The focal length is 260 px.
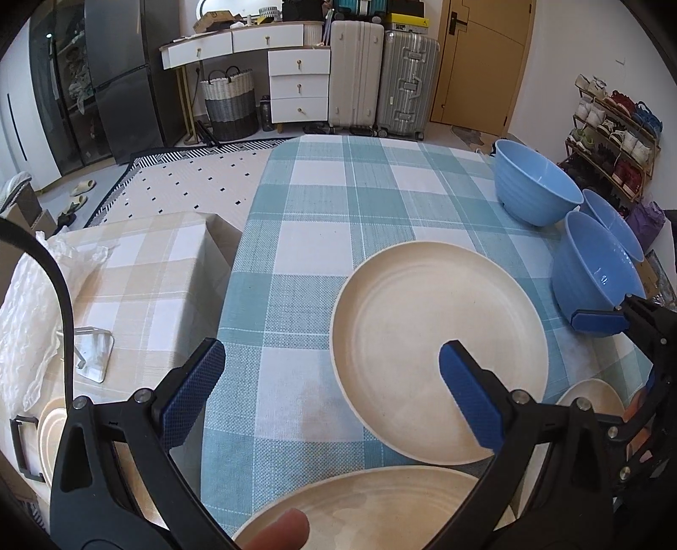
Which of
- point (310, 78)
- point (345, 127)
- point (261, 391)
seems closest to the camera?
point (261, 391)

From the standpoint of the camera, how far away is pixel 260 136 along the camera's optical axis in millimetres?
1867

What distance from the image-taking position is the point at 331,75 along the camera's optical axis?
1.488 m

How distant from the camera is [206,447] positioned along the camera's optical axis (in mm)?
166

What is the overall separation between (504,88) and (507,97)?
0.140 meters

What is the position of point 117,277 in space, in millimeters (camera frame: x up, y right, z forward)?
(-22, -436, 393)

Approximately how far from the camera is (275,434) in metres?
0.183

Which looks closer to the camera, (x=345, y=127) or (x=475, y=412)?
(x=475, y=412)

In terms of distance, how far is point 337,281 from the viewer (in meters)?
0.290

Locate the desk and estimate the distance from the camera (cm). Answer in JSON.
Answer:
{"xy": [321, 236], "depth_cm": 33.3}

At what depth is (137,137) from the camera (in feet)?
5.668

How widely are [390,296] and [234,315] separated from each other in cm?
16.3

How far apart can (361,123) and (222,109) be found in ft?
3.627

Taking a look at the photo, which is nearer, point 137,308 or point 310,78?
point 137,308

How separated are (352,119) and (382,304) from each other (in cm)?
191.9

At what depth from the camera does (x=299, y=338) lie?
0.244m

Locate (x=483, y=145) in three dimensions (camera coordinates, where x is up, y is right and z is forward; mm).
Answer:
(1225, 1521, 2116)

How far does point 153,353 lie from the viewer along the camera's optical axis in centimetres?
31.1
